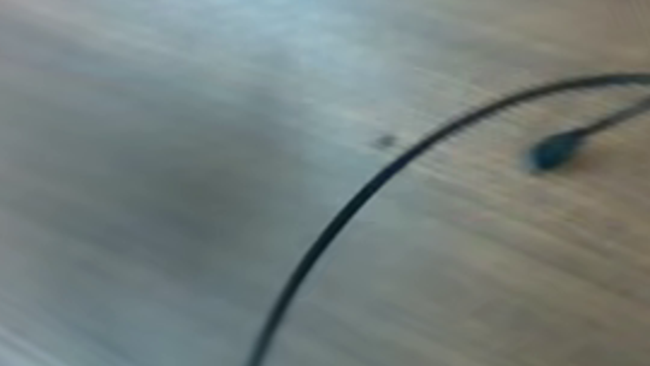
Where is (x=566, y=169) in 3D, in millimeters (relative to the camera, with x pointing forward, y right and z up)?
(286, 92, 5)

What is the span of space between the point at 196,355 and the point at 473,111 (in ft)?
0.505

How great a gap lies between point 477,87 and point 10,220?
22.4cm

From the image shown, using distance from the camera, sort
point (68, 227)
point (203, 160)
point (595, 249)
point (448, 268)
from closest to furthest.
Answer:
point (595, 249)
point (448, 268)
point (203, 160)
point (68, 227)

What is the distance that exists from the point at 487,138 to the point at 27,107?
0.709 ft

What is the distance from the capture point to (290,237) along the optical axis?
0.327 meters

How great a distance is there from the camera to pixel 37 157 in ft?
1.243

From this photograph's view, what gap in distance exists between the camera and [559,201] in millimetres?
286

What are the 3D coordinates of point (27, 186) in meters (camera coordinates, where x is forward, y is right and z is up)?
(0.380, -0.133, -0.002)

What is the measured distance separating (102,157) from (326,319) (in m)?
0.127

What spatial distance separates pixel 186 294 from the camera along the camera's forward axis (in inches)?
13.51

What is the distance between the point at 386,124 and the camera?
31.5cm

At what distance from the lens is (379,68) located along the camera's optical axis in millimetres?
319

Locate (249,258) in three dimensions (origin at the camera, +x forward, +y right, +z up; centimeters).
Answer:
(33.3, -3.0, -3.2)

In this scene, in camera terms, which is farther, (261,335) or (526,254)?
(261,335)

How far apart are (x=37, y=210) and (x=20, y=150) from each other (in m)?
0.030

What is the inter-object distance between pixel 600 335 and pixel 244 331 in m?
0.145

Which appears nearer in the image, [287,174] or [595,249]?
[595,249]

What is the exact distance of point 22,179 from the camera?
0.381m

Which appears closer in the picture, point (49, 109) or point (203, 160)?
point (203, 160)

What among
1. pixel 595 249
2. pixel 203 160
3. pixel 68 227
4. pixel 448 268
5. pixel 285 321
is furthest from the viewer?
pixel 68 227

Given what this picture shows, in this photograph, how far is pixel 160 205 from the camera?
1.154 ft

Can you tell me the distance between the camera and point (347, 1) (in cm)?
32.7
